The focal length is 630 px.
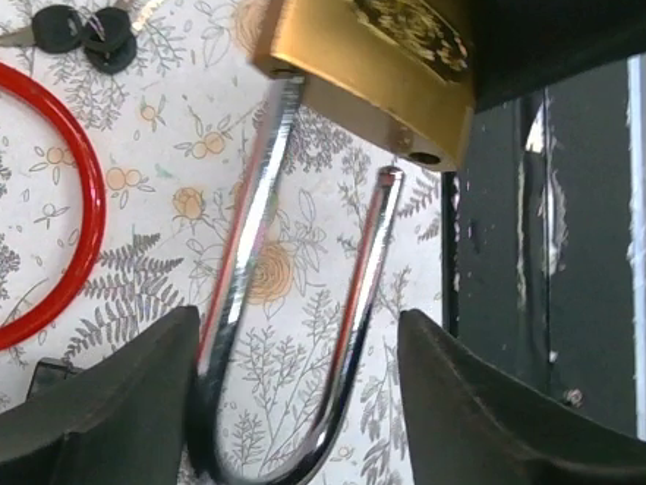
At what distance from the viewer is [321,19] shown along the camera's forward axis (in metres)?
0.117

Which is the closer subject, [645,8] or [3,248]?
[645,8]

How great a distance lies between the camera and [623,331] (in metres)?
0.407

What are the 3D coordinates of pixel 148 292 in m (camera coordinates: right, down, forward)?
(-0.102, 0.029, 0.364)

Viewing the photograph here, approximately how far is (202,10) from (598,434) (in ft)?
1.155

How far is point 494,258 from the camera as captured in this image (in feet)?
1.305

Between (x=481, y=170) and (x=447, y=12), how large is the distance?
0.271 m

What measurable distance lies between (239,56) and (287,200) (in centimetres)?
9.1

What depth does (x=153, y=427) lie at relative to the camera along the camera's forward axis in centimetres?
10.4

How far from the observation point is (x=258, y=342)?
37.4cm

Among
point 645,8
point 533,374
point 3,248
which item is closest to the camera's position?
point 645,8

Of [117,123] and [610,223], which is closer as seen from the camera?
[117,123]

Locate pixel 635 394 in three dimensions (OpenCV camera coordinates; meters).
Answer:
(0.201, 0.098, 0.408)

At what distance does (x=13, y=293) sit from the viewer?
1.156ft

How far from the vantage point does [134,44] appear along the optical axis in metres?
0.360

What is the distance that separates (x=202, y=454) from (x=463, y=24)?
111 mm

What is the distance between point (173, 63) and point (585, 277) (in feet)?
0.943

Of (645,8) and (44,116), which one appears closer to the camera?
(645,8)

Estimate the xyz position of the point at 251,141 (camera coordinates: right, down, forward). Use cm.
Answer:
(-4.3, -6.0, 37.5)

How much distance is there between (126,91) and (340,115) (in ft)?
0.880

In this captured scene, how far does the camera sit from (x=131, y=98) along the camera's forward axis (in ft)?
1.197

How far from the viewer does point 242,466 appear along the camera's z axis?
37.0 centimetres

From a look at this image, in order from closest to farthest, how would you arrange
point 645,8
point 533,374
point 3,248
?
point 645,8 < point 3,248 < point 533,374
